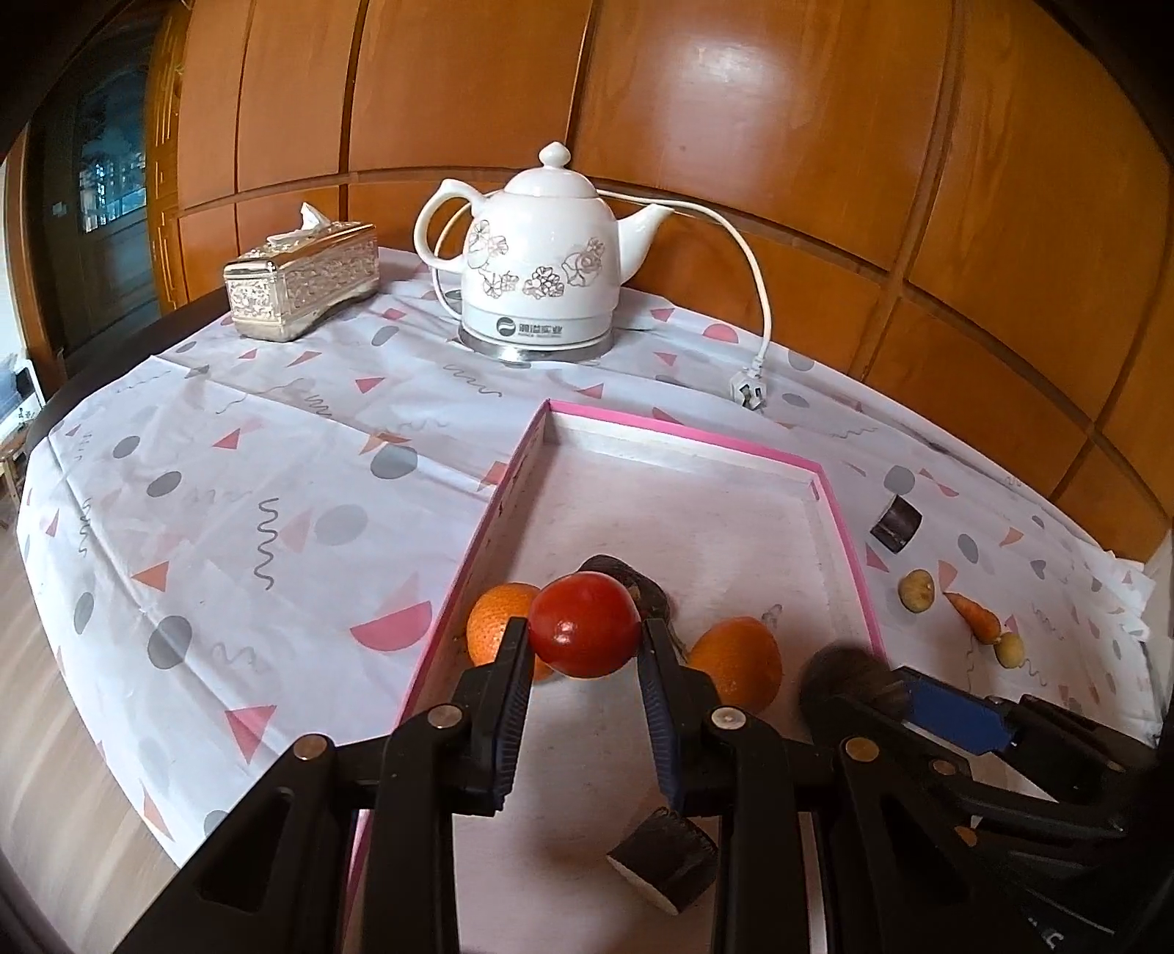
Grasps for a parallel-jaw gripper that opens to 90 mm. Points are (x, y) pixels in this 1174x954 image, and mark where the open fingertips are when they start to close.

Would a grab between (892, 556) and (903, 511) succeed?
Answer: Yes

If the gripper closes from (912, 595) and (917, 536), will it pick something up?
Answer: No

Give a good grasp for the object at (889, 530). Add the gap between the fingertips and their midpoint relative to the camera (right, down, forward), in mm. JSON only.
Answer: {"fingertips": [[871, 509], [918, 543]], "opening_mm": 46, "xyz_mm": [225, 10, 268]}

